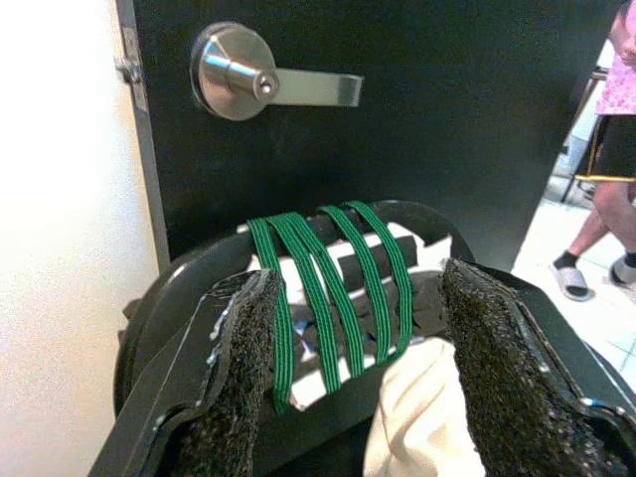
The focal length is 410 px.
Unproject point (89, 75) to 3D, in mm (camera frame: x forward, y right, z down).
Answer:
(342, -201, -141)

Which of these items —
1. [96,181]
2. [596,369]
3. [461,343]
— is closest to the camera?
[596,369]

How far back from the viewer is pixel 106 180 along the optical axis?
407 mm

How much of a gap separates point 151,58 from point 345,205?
0.225m

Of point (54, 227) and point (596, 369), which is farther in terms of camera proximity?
point (54, 227)

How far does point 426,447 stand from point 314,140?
0.303 m

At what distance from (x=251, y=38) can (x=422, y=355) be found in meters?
0.324

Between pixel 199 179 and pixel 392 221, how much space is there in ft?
0.657

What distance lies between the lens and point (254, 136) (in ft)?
1.150

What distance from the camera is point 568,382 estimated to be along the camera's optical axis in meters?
0.061

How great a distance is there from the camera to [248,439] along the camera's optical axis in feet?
0.262

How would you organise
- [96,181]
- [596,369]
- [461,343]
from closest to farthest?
1. [596,369]
2. [461,343]
3. [96,181]

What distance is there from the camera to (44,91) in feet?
1.109

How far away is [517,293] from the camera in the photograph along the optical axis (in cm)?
7.8

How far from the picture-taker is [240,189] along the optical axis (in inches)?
14.53

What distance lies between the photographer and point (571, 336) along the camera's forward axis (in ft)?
0.221

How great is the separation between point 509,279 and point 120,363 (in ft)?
1.035

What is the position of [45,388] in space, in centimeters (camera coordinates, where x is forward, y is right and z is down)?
(50.3, -35.1, 18.8)

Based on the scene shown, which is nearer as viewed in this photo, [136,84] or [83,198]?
[136,84]

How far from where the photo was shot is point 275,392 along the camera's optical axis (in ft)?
1.110

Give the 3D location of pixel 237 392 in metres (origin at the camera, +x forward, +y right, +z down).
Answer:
(0.072, -0.016, 0.028)

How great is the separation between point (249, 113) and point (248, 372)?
281 mm

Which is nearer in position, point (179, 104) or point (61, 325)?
point (179, 104)
